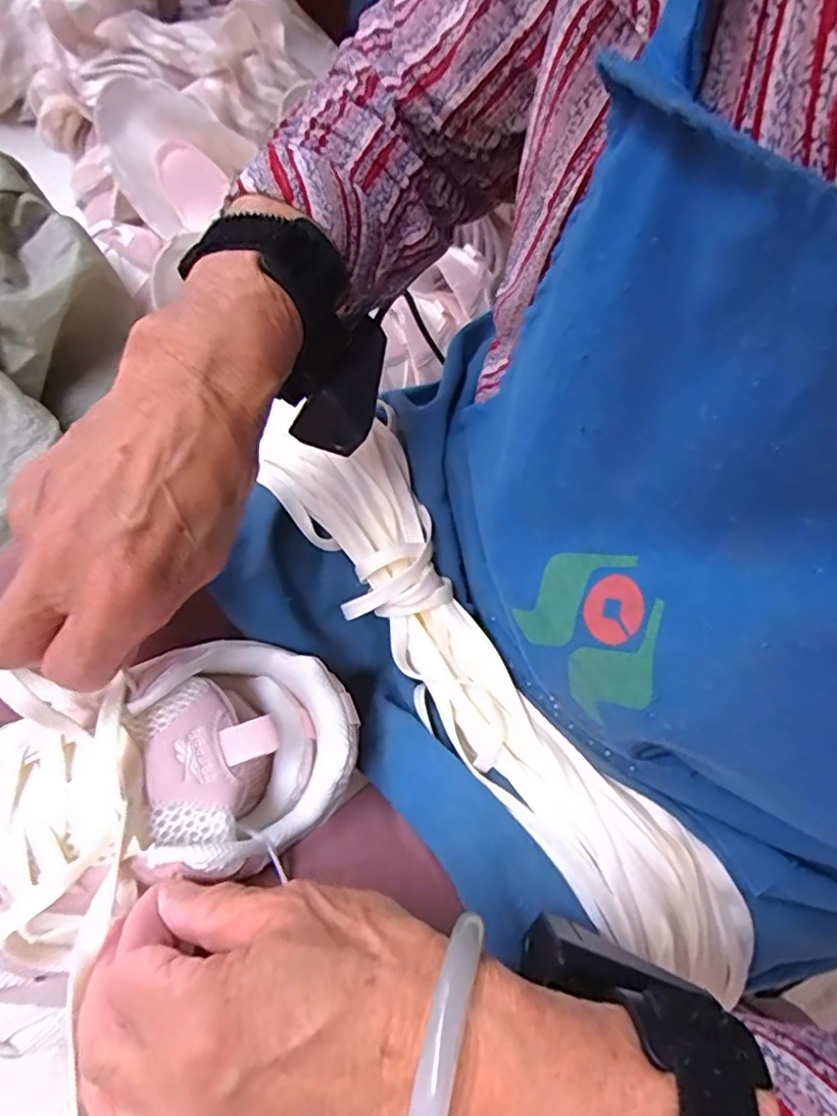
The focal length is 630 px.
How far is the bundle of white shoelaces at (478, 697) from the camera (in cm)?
31.1
